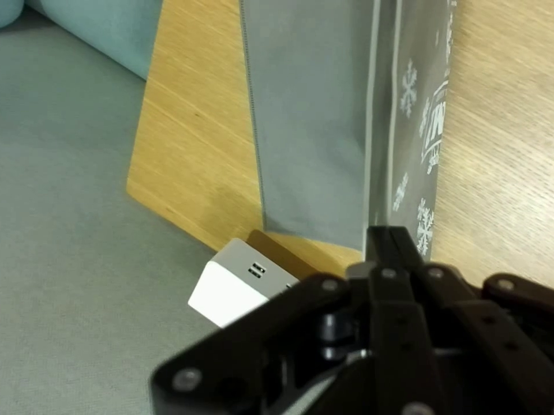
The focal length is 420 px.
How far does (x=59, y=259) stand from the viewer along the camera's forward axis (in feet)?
1.76

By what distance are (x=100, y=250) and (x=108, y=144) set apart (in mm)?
216

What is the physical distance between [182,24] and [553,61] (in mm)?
304

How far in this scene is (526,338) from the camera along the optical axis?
0.09 m

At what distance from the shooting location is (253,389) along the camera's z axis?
0.09m

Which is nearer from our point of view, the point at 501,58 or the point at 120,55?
the point at 501,58

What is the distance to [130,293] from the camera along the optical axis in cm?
53.1

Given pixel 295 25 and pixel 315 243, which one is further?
pixel 315 243

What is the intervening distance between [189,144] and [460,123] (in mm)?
270

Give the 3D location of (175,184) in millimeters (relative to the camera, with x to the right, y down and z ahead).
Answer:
(-115, -27, 495)

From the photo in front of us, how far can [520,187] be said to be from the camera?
328mm

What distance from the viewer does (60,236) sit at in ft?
1.84

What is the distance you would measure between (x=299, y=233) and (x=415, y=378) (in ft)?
1.22

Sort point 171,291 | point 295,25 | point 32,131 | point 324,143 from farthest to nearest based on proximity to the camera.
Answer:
1. point 32,131
2. point 171,291
3. point 324,143
4. point 295,25

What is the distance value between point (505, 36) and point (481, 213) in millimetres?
142

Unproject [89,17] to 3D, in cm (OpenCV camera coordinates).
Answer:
(-34.1, -34.7, 80.4)

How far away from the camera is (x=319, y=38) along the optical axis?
0.33 m

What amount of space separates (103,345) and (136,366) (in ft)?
0.14

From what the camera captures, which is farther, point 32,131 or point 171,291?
point 32,131

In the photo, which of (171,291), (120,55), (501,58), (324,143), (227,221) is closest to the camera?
(501,58)

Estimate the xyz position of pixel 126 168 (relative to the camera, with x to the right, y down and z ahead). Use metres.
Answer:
(-0.233, -0.062, 0.680)

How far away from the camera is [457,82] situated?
31.3 centimetres

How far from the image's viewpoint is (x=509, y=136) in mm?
314
